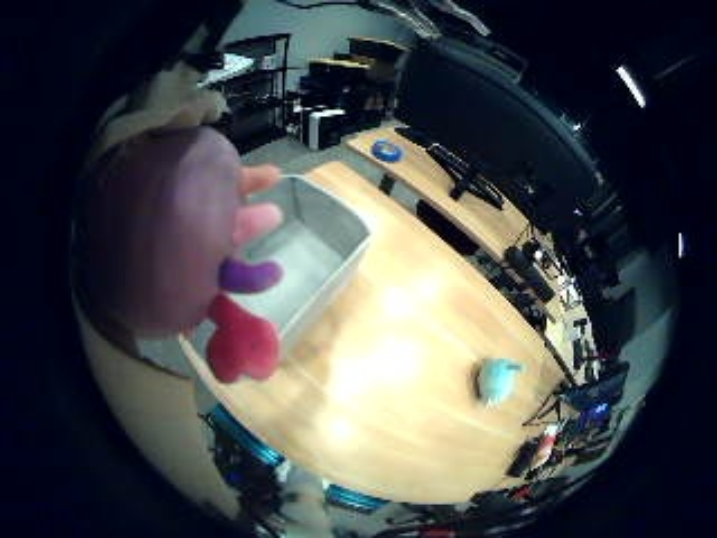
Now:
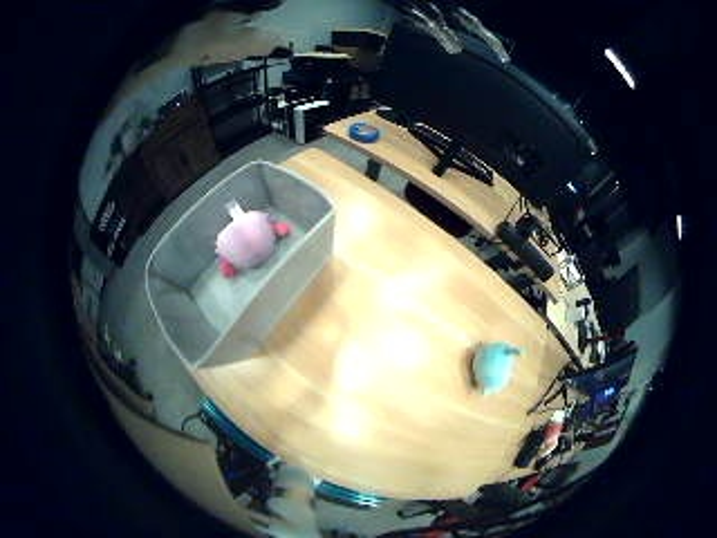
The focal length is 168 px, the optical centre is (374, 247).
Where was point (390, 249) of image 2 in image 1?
[409, 269]
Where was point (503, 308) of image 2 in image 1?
[506, 327]
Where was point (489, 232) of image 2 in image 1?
[498, 255]
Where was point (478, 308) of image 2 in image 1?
[484, 326]
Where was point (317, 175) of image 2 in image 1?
[341, 191]
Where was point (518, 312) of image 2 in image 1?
[520, 331]
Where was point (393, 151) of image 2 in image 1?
[411, 170]
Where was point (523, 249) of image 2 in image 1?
[527, 273]
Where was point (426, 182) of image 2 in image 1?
[443, 205]
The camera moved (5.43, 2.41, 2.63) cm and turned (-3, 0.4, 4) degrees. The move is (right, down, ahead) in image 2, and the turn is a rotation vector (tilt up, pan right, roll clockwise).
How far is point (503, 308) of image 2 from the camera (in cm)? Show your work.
In image 1: (506, 327)
Lens distortion: too large to triangulate
Depth by eye ≈ 44.2 cm
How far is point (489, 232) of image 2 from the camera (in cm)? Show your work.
In image 1: (498, 255)
Lens distortion: too large to triangulate
Depth by eye ≈ 48.7 cm
